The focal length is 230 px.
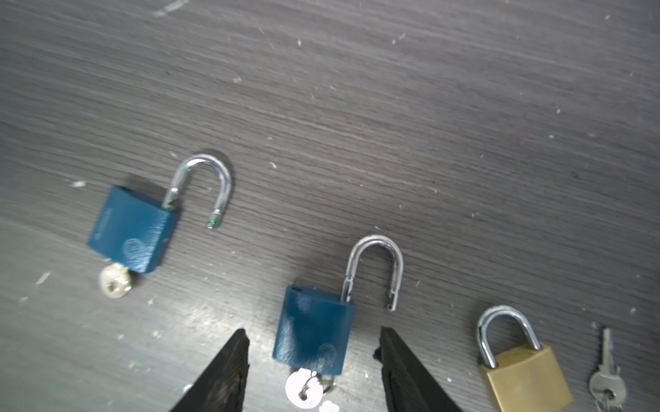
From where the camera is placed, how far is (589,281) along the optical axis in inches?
4.94

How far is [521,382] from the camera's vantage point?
0.116 metres

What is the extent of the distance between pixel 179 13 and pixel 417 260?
200mm

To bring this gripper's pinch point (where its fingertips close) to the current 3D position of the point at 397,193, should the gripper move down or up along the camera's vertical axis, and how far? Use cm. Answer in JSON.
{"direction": "up", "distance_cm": 5.9}

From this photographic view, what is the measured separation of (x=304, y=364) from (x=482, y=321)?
96 millimetres

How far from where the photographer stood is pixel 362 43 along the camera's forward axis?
0.137m

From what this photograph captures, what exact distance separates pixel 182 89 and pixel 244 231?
91 mm

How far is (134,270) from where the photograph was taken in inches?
4.91

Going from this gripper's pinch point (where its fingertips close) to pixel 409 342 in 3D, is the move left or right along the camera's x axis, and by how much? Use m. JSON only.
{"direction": "right", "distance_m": 0.054}

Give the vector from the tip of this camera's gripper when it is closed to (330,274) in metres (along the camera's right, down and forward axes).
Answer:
(0.010, -0.015, 0.038)

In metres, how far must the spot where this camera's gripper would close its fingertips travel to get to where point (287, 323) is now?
0.028

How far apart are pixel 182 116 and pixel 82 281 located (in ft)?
0.363

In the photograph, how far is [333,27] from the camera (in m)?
0.138

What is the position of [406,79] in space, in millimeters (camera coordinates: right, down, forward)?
(53, -71, 135)

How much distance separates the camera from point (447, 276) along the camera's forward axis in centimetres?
12.9

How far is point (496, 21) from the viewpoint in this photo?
0.441 ft

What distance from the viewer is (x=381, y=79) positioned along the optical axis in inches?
5.35

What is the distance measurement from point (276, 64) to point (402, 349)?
0.495 feet

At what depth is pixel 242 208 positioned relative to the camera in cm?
13.6

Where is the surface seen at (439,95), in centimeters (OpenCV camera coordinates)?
(7.2, -6.1, 13.4)

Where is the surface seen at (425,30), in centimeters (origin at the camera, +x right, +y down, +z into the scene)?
(6.5, -9.9, 13.6)

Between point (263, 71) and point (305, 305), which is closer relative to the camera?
point (305, 305)

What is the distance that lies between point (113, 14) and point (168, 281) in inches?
6.32
